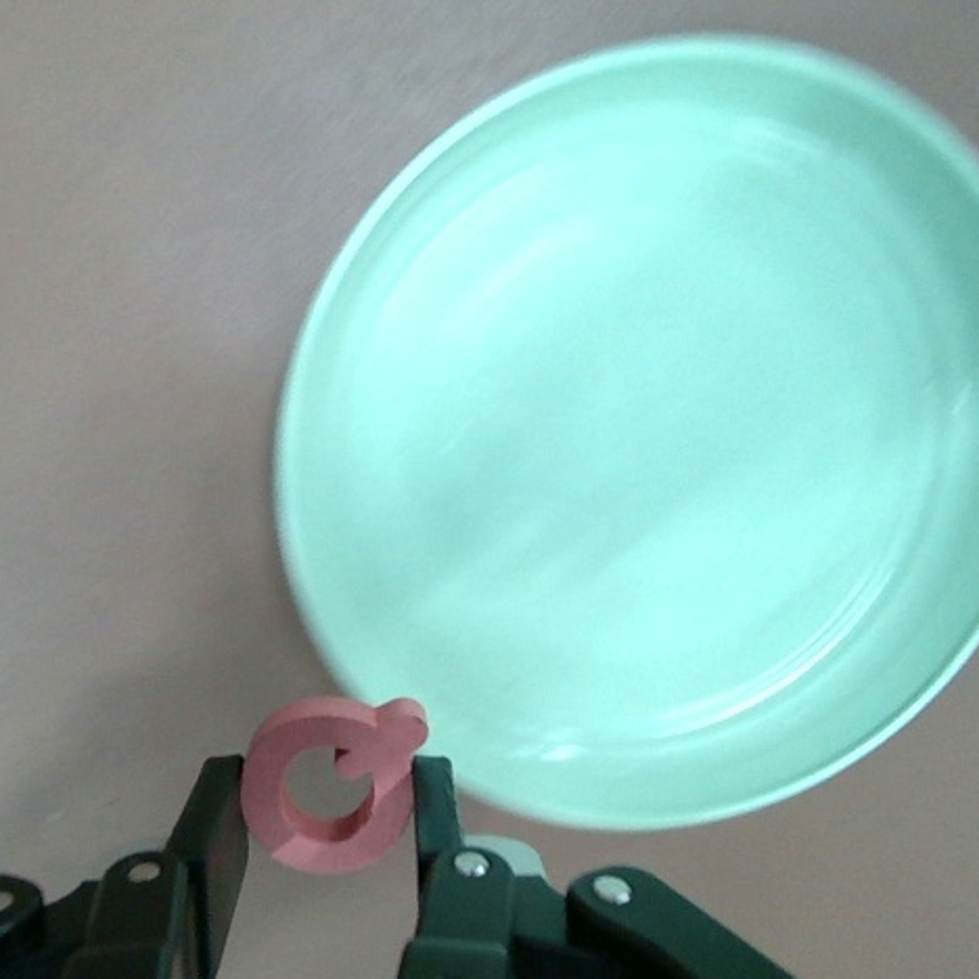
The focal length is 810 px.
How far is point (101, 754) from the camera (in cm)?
23.7
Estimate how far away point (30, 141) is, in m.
0.201
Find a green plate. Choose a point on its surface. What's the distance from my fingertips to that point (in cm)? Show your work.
Where the fingertips would meet: at (325, 800), depth ≈ 16.4 cm
Green plate: at (659, 427), depth ≈ 22.3 cm
Forward = object depth − fingertip depth = 22.3 − 16.4 = 5.9 cm
Right of the fingertips ≈ 8.8 cm
Down from the fingertips ≈ -8.1 cm
Total distance = √(forward² + right² + down²) = √(5.9² + 8.8² + (-8.1)²) = 13.3 cm
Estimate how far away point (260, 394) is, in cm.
21.8
